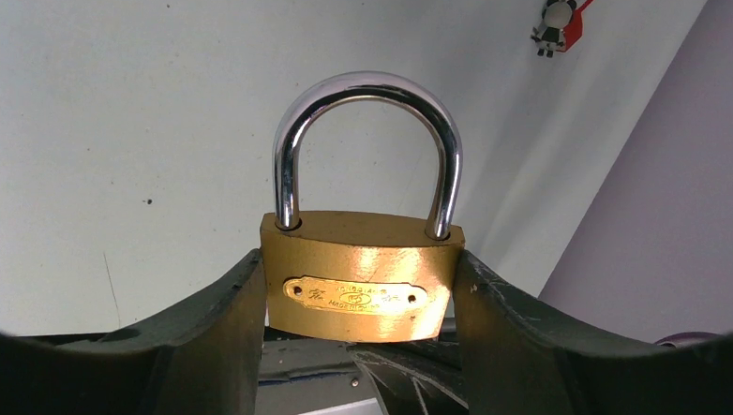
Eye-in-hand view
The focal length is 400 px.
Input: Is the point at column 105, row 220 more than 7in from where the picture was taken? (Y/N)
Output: Y
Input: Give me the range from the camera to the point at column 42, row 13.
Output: About 8.8in
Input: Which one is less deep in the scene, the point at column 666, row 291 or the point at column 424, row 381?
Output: The point at column 424, row 381
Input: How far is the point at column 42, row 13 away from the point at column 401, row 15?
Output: About 9.6in
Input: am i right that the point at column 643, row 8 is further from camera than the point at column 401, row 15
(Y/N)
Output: Y
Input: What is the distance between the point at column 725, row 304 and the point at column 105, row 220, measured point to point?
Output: About 31.0in
